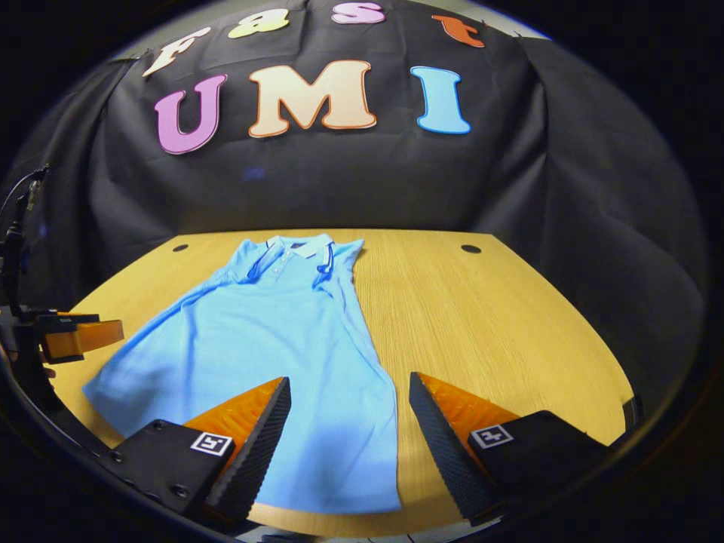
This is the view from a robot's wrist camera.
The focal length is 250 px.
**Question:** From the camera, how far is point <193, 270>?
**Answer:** The depth is 465 mm.

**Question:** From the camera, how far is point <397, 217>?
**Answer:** The depth is 704 mm.

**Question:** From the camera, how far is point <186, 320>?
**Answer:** The depth is 298 mm.

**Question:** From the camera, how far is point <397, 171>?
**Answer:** The depth is 621 mm.

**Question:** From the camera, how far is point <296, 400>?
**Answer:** The depth is 215 mm.

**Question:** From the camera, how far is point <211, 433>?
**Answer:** The depth is 63 mm.

